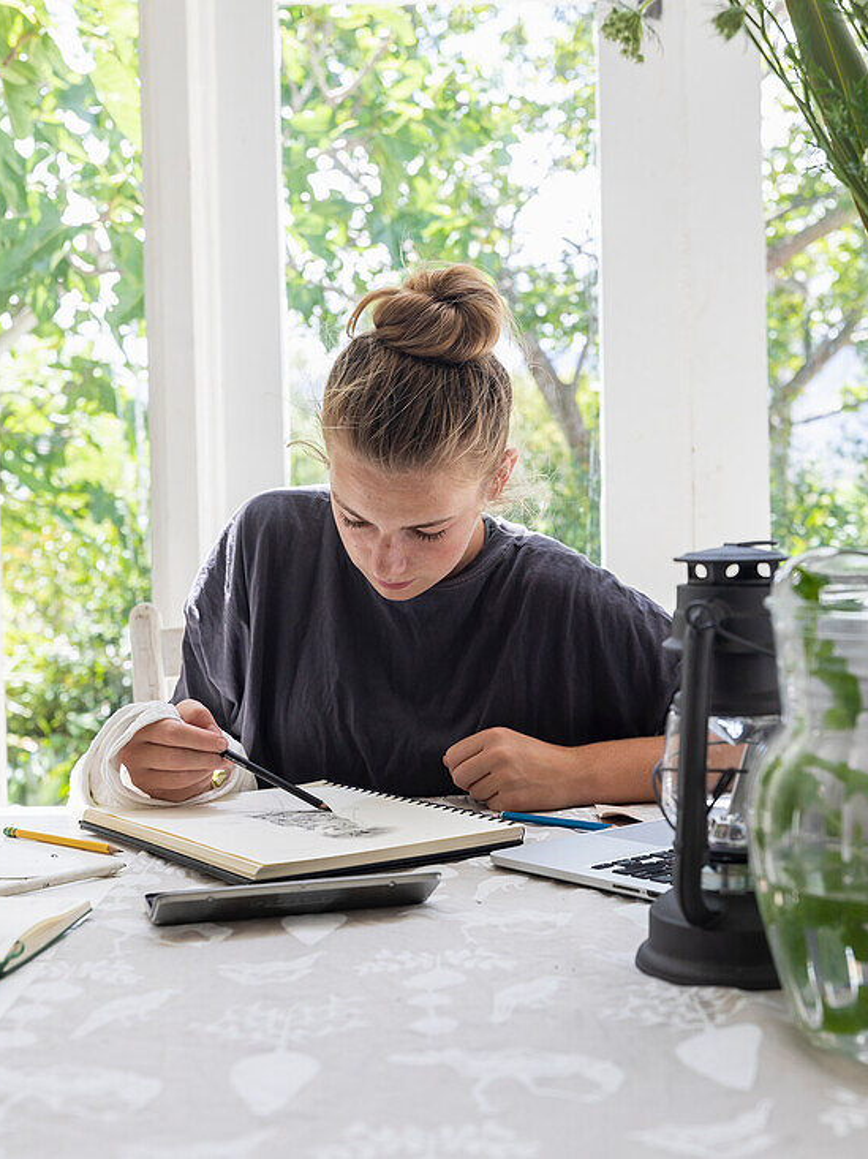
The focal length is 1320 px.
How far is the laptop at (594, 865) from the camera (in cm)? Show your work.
Edge pixels: (493, 864), (673, 839)
Actual size across the view ≈ 13.7 cm
Apparent size = sqrt((673 - 493)^2 + (864 - 839)^2) = 182 px
Depth = focal length * actual size / apparent size = 1320 * 13.7 / 182 = 99.4 cm
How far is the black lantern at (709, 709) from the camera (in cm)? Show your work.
Edge pixels: (718, 545), (709, 986)
Actual size across the view ≈ 24.6 cm
Apparent size = sqrt((718 - 709)^2 + (986 - 545)^2) = 441 px
Depth = focal length * actual size / apparent size = 1320 * 24.6 / 441 = 73.6 cm
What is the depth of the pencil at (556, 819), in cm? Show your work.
Edge pixels: (500, 815), (611, 827)
Actual size across the view ≈ 9.9 cm
Apparent size = sqrt((611 - 500)^2 + (827 - 815)^2) = 112 px
Depth = focal length * actual size / apparent size = 1320 * 9.9 / 112 = 116.7 cm
